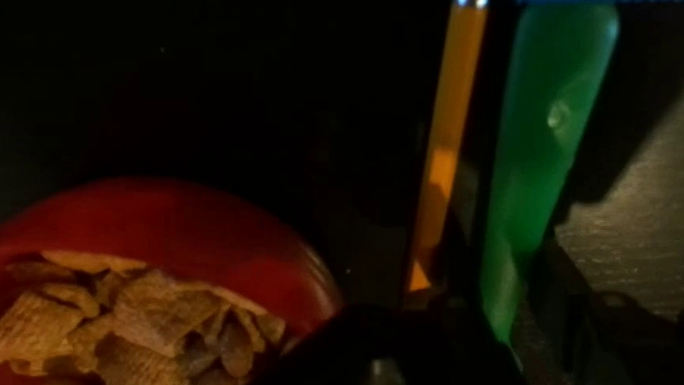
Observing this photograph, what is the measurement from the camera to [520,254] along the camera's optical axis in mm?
148

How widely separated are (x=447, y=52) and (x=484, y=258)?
0.185ft

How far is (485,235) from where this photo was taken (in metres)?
0.152

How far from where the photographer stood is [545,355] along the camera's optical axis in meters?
0.200

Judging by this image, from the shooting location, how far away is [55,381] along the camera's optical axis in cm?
17.7

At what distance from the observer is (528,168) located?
13.4cm

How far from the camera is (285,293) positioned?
13.7 centimetres

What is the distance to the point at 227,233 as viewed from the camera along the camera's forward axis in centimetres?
14.2

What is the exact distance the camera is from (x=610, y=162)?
15.6 centimetres

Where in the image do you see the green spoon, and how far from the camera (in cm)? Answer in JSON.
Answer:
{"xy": [551, 98], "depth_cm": 12.4}

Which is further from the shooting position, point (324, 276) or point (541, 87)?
point (324, 276)

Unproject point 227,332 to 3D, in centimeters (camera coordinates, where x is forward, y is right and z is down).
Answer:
(16.4, -3.1, 3.9)

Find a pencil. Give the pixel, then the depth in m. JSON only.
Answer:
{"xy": [455, 91], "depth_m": 0.143}

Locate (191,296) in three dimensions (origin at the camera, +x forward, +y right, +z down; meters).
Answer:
(0.159, -0.040, 0.028)

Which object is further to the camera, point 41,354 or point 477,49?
point 41,354

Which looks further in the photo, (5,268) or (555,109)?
(5,268)

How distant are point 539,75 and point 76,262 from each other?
0.121 meters

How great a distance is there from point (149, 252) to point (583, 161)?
0.372 feet
